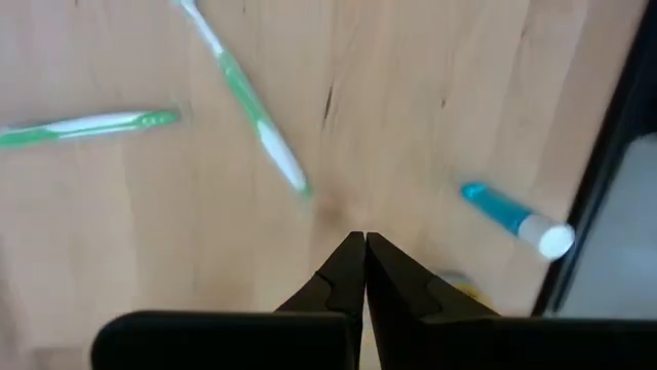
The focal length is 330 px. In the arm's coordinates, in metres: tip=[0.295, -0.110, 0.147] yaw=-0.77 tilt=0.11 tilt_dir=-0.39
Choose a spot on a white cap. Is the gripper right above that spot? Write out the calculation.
White cap: at (548, 234)
Spot straight below the gripper: (324, 153)
Offset right in the image ≈ 0.127 m
Offset up in the image ≈ -0.036 m
Image right, in the arm's axes = (cos(yaw), sin(yaw)) = (cos(-0.77), sin(-0.77)) = (0.718, -0.696)
Image up, in the arm's axes = (-sin(yaw), cos(yaw)) = (0.696, 0.718)
Move = offset right × image right + offset up × image up = 0.127 × (0.718, -0.696) + (-0.036) × (0.696, 0.718) = (0.066, -0.114) m
Goal = tip + move = (0.295, -0.110) + (0.066, -0.114) = (0.361, -0.224) m
Length of the move = √(0.066² + (-0.114)²) = 0.132 m
Lined up (within 0.02 m)? 0.132 ≥ 0.02, so no
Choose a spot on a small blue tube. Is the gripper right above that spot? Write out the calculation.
Small blue tube: at (503, 210)
Spot straight below the gripper: (324, 153)
Offset right in the image ≈ 0.123 m
Offset up in the image ≈ -0.035 m
Image right, in the arm's axes = (cos(yaw), sin(yaw)) = (cos(-0.77), sin(-0.77)) = (0.718, -0.696)
Image up, in the arm's axes = (-sin(yaw), cos(yaw)) = (0.696, 0.718)
Move = offset right × image right + offset up × image up = 0.123 × (0.718, -0.696) + (-0.035) × (0.696, 0.718) = (0.064, -0.111) m
Goal = tip + move = (0.295, -0.110) + (0.064, -0.111) = (0.359, -0.221) m
Length of the move = √(0.064² + (-0.111)²) = 0.128 m
Lined up (within 0.02 m)? 0.128 ≥ 0.02, so no
